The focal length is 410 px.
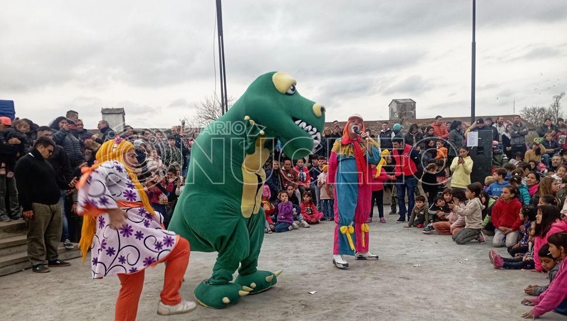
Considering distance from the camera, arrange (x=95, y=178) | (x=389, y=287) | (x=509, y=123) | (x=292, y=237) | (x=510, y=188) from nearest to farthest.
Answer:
(x=95, y=178)
(x=389, y=287)
(x=510, y=188)
(x=292, y=237)
(x=509, y=123)

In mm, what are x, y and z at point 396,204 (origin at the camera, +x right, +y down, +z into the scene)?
(2655, 1036, 9594)

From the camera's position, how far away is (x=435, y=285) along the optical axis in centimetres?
397

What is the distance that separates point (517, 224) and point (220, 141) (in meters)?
4.16

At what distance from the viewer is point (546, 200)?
4.58 m

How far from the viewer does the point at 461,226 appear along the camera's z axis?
637 cm

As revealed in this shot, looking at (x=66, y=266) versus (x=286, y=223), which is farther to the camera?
(x=286, y=223)

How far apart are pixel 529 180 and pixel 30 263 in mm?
6945

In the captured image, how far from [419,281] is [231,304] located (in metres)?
1.89

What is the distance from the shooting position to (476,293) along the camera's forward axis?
372 centimetres

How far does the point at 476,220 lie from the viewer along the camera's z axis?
19.5 feet

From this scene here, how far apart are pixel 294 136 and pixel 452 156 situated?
679 centimetres

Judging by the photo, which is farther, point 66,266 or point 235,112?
point 66,266

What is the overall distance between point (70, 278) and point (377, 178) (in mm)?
5505

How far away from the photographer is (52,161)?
5.77m

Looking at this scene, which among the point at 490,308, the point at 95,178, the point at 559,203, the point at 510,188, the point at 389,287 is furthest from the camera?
the point at 510,188

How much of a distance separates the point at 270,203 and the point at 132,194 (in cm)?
525

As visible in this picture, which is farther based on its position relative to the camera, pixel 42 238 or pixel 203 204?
pixel 42 238

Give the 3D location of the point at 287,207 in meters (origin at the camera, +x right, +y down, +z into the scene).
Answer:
(0.07, 0.88, 7.63)

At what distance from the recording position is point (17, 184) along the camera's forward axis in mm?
5008

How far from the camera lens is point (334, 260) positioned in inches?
187

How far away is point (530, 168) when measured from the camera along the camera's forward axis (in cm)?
696

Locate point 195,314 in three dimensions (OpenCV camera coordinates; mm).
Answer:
(-736, 1293, 3418)
